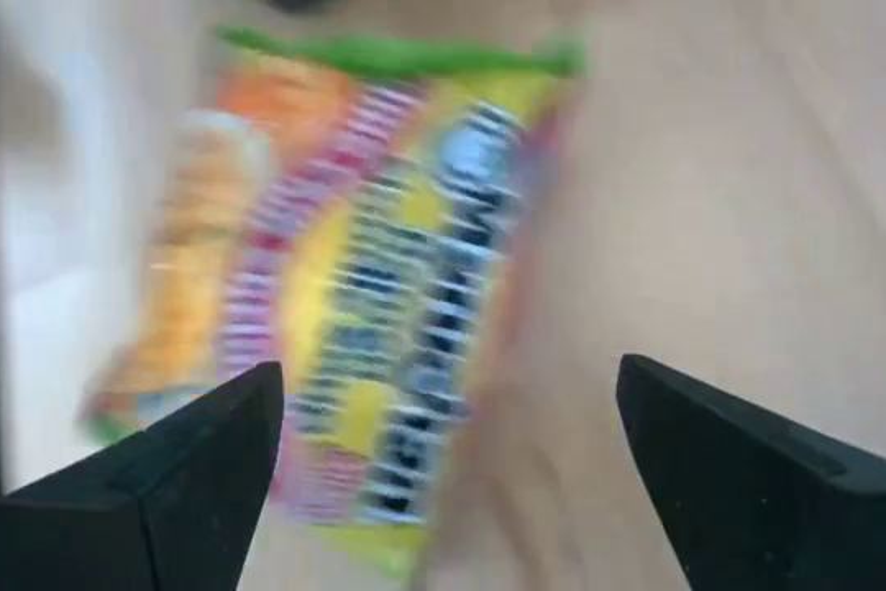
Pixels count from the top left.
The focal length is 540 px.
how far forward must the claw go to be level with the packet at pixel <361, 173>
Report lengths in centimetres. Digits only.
5.1
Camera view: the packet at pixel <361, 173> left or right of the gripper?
left
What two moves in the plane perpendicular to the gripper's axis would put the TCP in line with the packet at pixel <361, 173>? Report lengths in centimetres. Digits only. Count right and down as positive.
-2.1, -3.7
